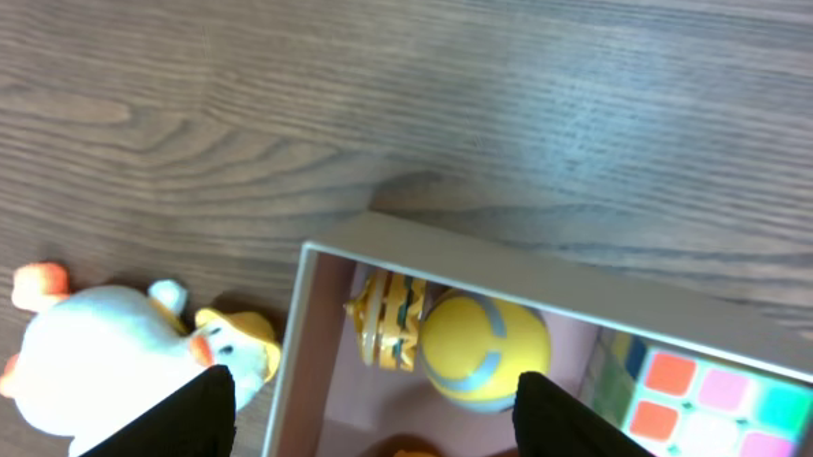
<question>does the gripper's pointing line pass within 3 cm of the ribbed yellow toy at x=483, y=340</question>
<answer>no</answer>
<question>Advance the TCP 20 cm along its approach direction: would it remain short of the ribbed yellow toy at x=483, y=340?</question>
<answer>no</answer>
